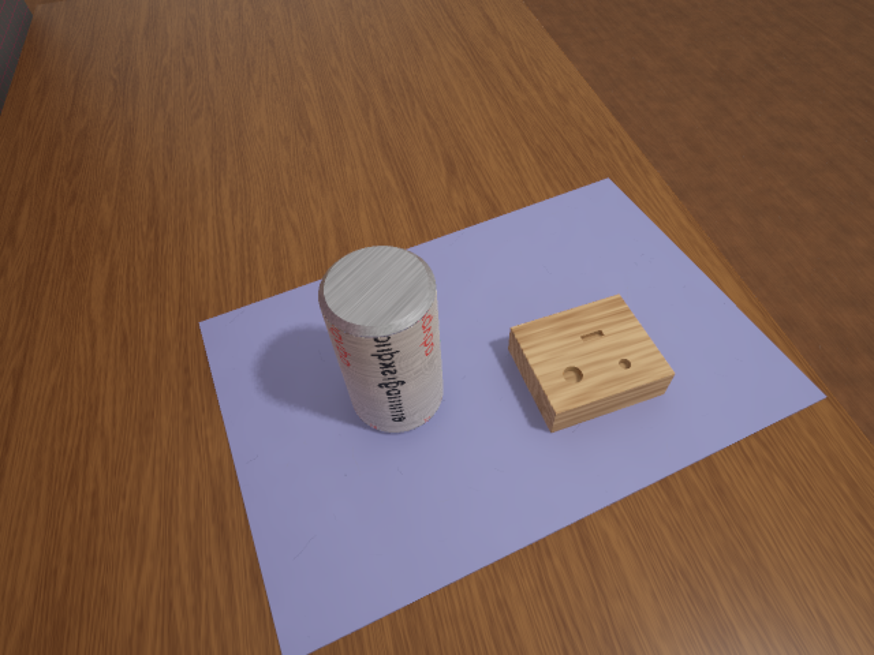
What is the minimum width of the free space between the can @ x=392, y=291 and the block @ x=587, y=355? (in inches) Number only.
2.2

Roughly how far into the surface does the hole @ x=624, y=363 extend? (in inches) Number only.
0.2

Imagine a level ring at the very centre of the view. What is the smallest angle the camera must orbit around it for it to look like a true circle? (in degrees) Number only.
36

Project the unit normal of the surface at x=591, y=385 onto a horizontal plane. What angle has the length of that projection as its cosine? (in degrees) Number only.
90

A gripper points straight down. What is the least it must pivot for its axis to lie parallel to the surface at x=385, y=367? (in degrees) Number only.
0

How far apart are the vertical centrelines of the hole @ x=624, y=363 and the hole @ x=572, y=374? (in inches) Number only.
1.5

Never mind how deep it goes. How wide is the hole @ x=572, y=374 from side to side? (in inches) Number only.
0.5

